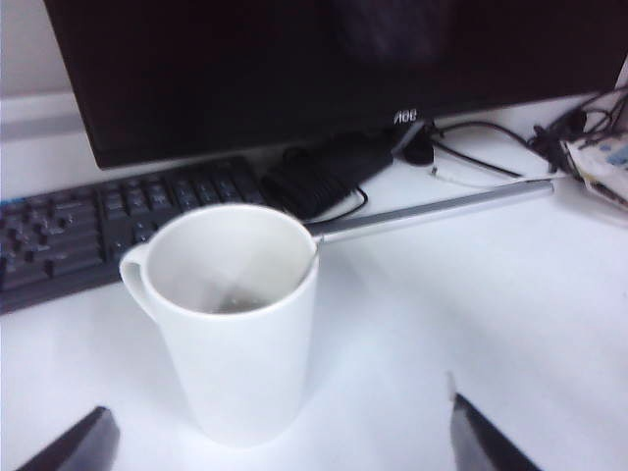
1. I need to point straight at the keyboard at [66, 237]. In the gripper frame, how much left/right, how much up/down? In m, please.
0.206 to the left and 0.102 down
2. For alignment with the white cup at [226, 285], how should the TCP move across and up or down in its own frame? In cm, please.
5.1 to the left and 7.8 down
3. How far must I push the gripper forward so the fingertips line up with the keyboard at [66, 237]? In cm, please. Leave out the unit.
25.9
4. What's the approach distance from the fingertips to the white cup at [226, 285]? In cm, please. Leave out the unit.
15.8
